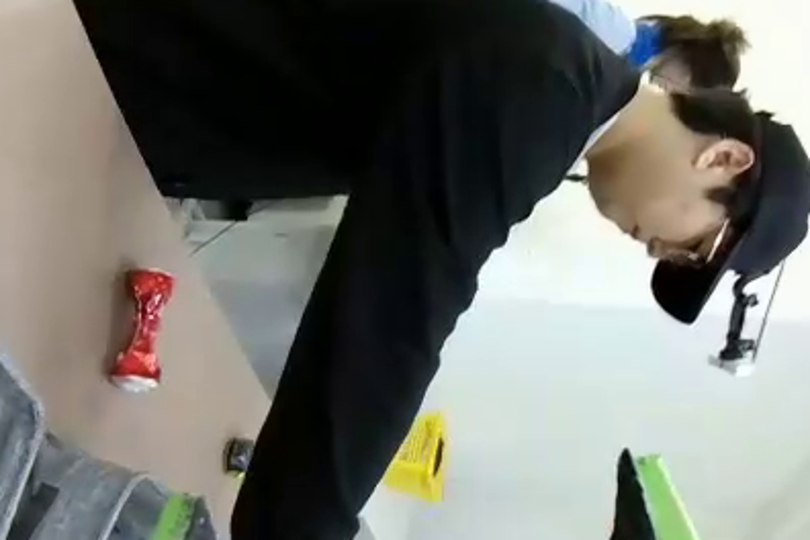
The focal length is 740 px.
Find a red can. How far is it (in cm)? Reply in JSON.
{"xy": [142, 330], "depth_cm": 73.3}
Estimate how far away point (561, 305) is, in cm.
267.2
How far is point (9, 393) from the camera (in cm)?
50.2
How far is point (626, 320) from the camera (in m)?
2.647
